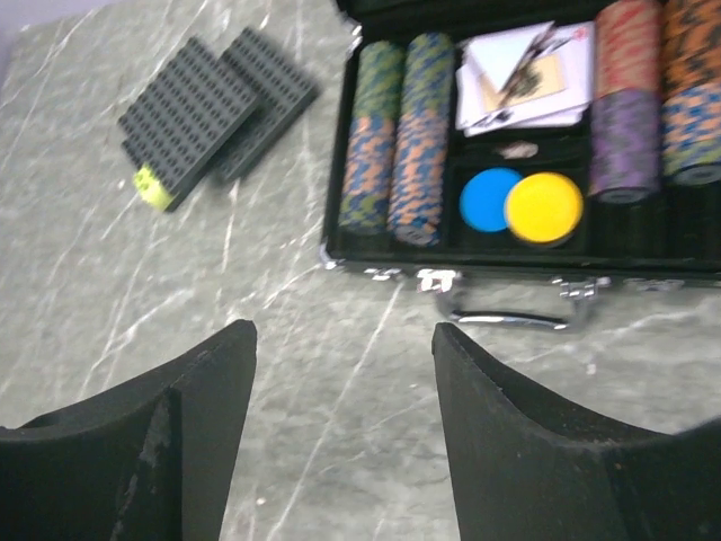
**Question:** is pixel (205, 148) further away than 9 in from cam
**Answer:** yep

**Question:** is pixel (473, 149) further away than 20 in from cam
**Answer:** nope

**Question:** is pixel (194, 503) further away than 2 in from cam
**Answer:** yep

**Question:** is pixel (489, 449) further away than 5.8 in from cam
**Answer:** nope

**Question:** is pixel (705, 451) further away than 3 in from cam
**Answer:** nope

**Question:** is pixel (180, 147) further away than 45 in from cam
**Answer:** nope

